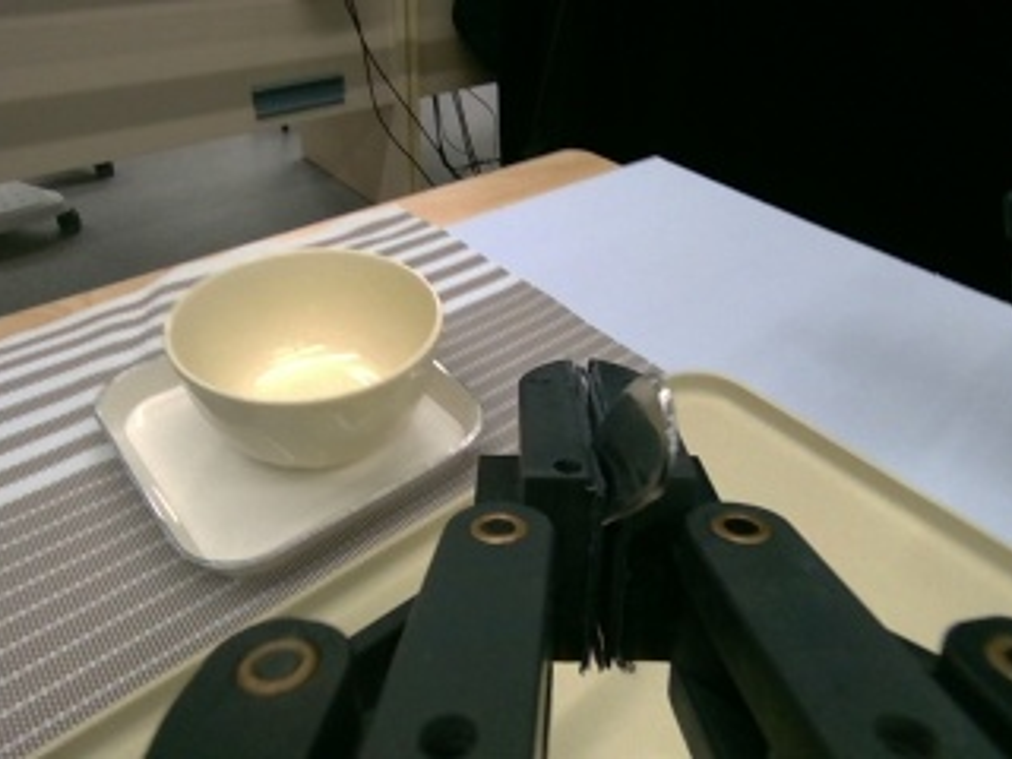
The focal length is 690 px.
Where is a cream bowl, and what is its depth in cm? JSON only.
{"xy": [302, 333], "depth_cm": 35.7}
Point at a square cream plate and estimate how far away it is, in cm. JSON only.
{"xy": [241, 510], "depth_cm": 30.3}
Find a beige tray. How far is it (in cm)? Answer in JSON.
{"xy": [925, 567], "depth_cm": 29.9}
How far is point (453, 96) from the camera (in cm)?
183.2
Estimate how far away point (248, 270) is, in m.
0.339
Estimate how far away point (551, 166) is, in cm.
67.8
